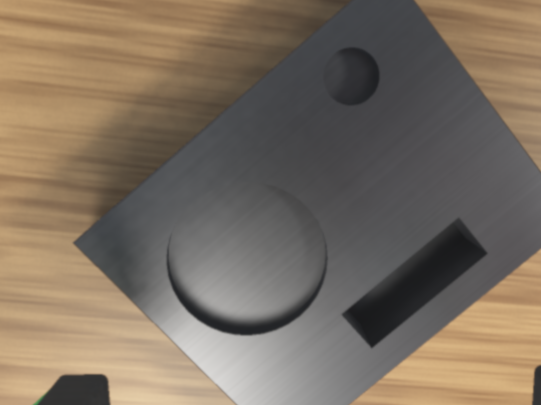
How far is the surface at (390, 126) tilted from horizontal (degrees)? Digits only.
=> 0
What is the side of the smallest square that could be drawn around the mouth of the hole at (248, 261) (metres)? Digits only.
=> 0.04
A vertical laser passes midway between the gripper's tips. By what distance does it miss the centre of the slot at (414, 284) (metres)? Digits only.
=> 0.03
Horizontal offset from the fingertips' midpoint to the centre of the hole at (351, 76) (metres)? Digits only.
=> 0.07
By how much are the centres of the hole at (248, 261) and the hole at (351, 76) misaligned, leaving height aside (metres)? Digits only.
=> 0.05
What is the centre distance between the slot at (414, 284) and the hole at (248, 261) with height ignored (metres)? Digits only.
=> 0.05
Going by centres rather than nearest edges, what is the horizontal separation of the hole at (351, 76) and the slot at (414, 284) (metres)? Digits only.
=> 0.06
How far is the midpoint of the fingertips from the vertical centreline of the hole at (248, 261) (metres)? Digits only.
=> 0.03
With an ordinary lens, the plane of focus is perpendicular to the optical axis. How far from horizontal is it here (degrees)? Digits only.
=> 12
